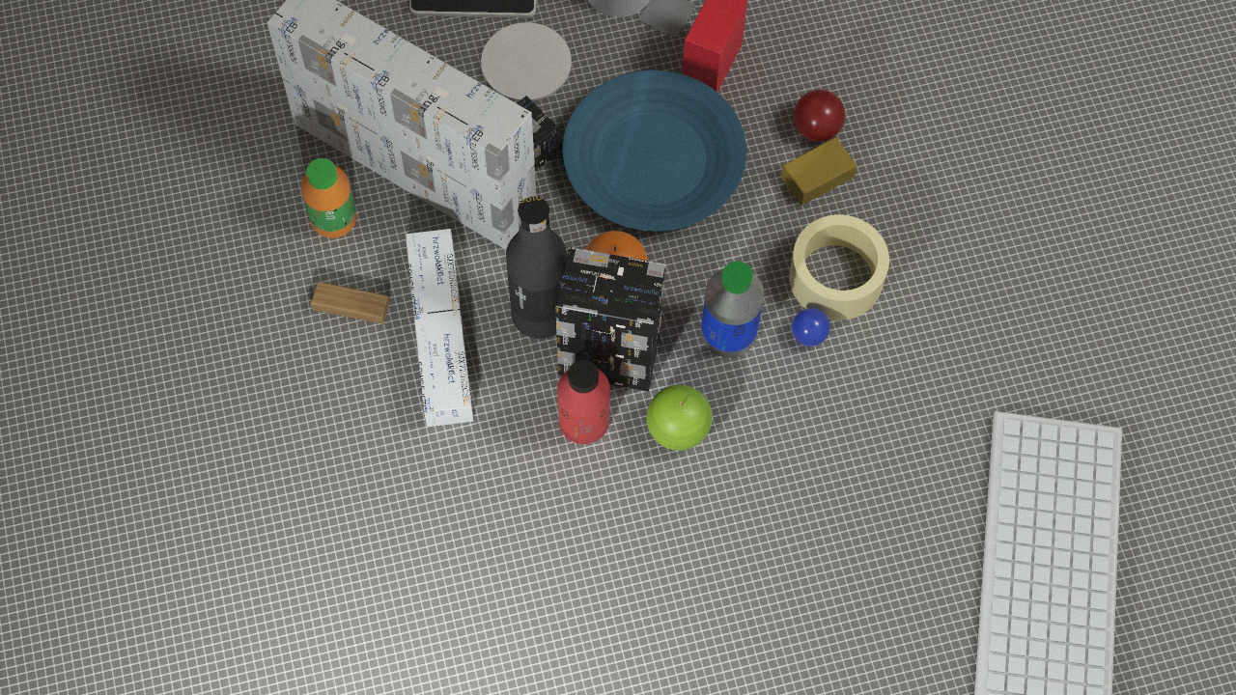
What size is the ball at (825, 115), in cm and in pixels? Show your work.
True size: about 5.6 cm
Opposite edges: (793, 115), (845, 115)
Apparent size = 845 - 793 = 52 px
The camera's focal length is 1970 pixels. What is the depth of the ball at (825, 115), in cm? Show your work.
Distance = focal length * true size / apparent size = 1970 * 5.6 / 52 = 212.2 cm
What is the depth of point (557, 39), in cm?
219.5
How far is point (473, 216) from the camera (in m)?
2.069
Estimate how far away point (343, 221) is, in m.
2.073
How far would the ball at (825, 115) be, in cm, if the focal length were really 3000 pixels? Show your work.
Distance = focal length * true size / apparent size = 3000 * 5.6 / 52 = 323.1 cm
